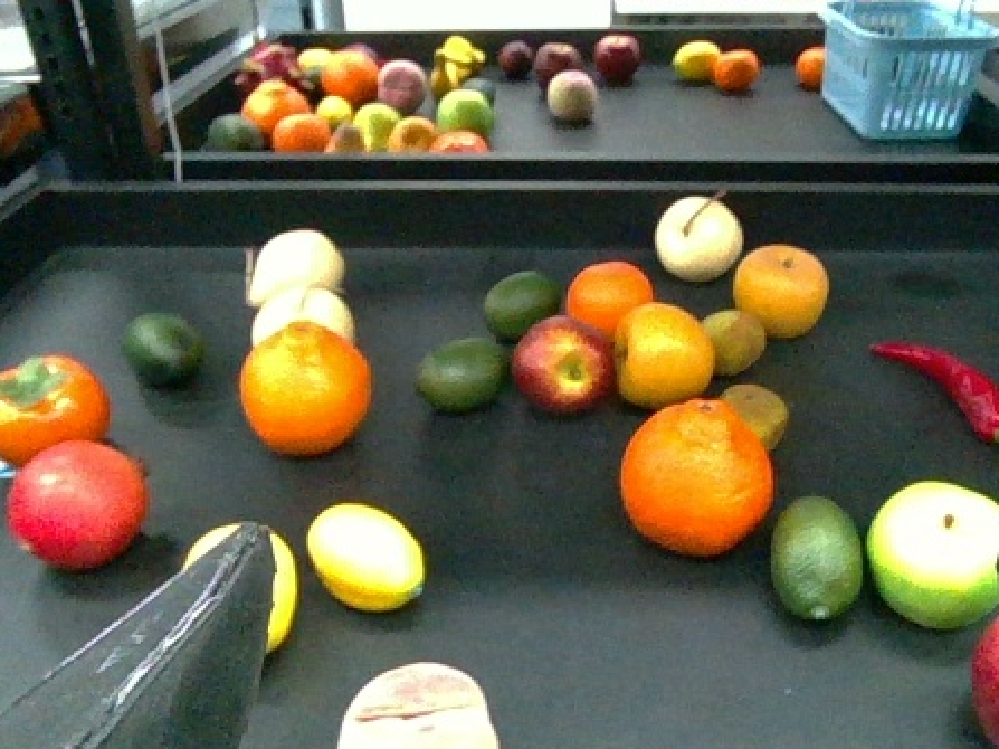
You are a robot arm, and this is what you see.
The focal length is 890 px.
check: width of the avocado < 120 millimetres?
Yep.
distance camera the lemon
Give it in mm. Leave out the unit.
539
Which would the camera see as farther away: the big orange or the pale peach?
big orange
